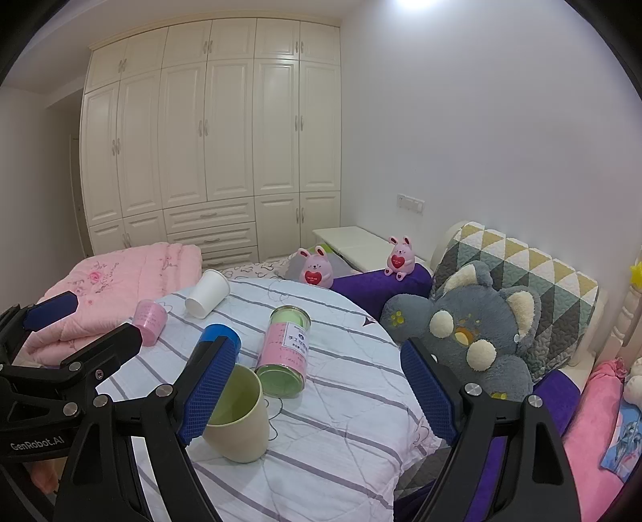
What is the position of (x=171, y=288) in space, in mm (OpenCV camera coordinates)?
(-655, 56, 978)

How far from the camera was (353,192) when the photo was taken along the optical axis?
1.959 metres

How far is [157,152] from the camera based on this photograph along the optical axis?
1.478 meters

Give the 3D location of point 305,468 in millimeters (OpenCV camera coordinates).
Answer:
(-12, 201, 201)

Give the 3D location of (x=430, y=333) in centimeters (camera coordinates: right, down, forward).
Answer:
(37.5, 19.2, 74.2)

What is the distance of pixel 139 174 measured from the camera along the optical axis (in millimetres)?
1485

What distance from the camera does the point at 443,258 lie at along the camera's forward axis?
0.910 metres

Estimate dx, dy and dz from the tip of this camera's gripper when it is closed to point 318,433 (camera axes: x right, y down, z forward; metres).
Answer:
(0.001, 0.145, 0.115)

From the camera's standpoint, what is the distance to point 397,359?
0.357 m

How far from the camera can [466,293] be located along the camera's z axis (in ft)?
2.276

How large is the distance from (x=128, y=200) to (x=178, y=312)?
70.05 inches

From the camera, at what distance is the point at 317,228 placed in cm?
224.6

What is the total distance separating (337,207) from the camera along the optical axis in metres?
2.230

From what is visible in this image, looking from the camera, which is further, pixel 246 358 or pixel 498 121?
pixel 498 121

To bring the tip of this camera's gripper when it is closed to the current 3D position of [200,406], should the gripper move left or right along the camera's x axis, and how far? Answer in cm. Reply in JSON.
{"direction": "left", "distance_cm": 4.4}

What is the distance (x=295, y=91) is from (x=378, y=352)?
2.120m

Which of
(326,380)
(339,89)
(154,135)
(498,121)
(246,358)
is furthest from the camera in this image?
(339,89)

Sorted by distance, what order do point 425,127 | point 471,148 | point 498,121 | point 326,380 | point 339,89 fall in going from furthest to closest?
point 339,89 → point 425,127 → point 471,148 → point 498,121 → point 326,380

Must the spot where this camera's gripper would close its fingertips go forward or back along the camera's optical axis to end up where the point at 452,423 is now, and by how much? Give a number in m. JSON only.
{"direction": "back", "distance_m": 0.064}

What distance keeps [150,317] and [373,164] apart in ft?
5.538

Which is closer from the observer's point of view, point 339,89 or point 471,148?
point 471,148

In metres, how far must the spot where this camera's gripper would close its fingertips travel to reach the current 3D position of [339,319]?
0.330

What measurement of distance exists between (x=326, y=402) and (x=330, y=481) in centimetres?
11.0

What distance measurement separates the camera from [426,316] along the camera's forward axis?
0.775 m

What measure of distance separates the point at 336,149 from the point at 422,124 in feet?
3.374

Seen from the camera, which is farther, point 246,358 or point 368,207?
point 368,207

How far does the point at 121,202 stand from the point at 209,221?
32.28 inches
